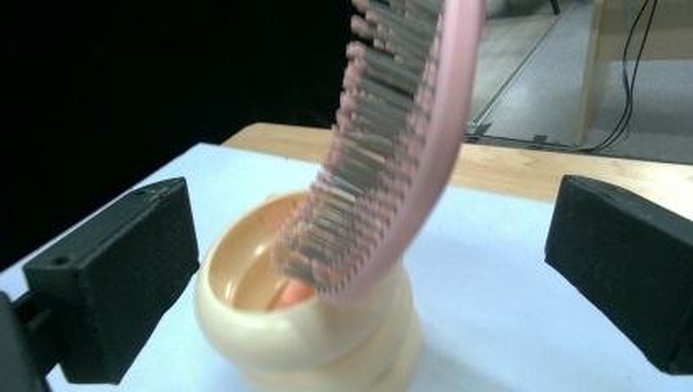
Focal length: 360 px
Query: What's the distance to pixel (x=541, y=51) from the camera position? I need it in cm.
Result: Roughly 221.9 centimeters.
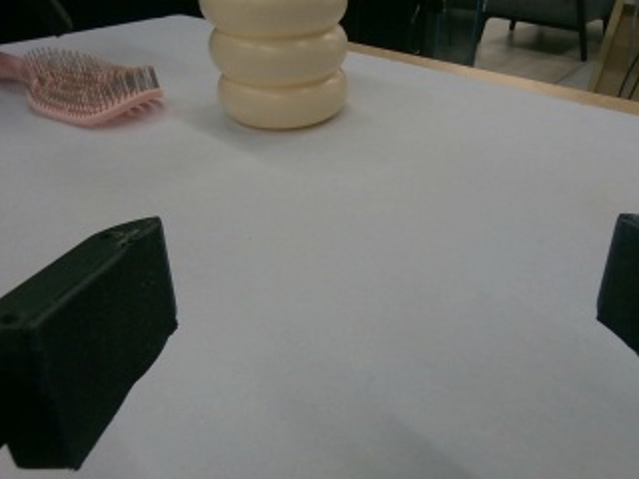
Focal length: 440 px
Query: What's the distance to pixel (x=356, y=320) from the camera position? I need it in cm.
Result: Roughly 17.8 centimeters.
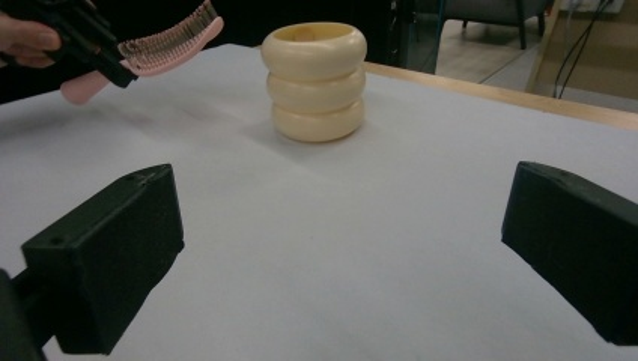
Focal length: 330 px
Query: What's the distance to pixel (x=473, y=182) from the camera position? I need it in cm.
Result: Roughly 27.2 centimeters.
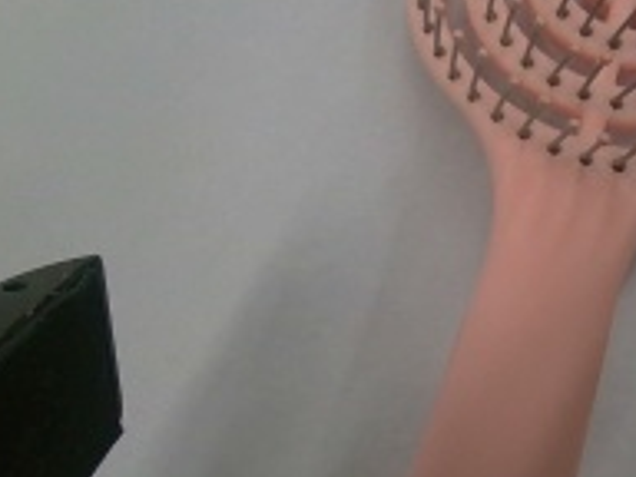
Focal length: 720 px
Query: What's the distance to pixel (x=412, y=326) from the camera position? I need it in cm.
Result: Roughly 12.9 centimeters.
